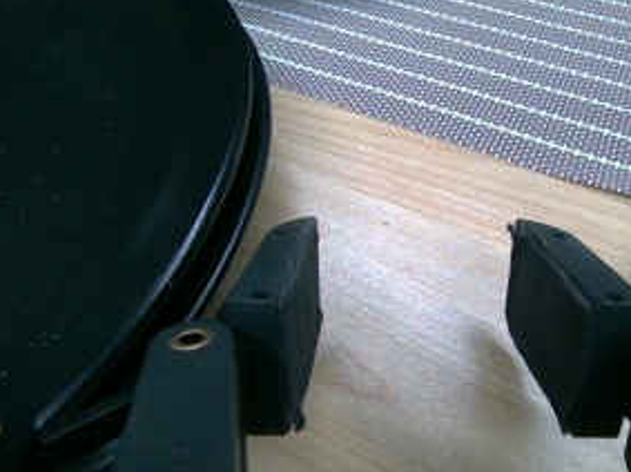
Find which of point column 585, row 364 and point column 239, row 152 lies farther from the camera.
point column 239, row 152
Give the 3D distance separating point column 585, row 364 and point column 426, row 375. (in centimetres) Number only.
5
Point column 426, row 375 — depth? (in centimetres) Number only.
11
Along the viewing direction, how far away is point column 246, row 134? (in centimetres) Number only.
10
which of point column 435, row 208 and point column 172, row 357 does the camera see from farther away
point column 435, row 208
Camera distance of point column 94, row 417? (in centimetres) Number only.
6
Give me the direct distance from point column 239, row 152 to point column 172, row 357. (in centimetres) Number only.
5
